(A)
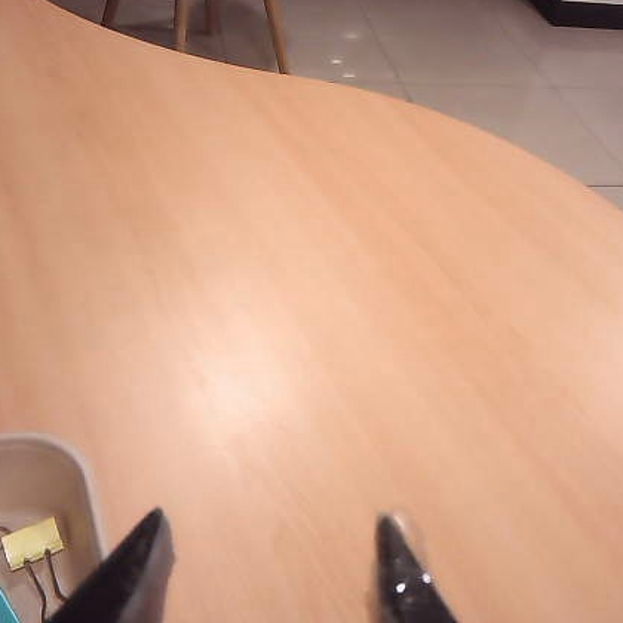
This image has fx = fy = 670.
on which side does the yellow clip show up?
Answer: left
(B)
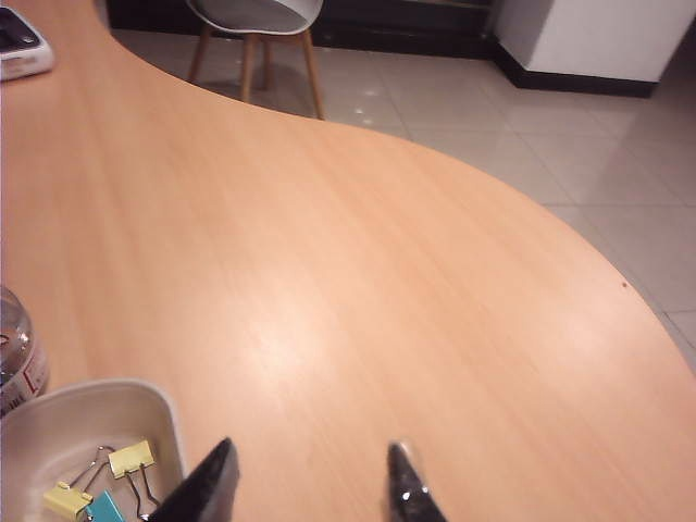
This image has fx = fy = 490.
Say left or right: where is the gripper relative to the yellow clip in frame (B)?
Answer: right
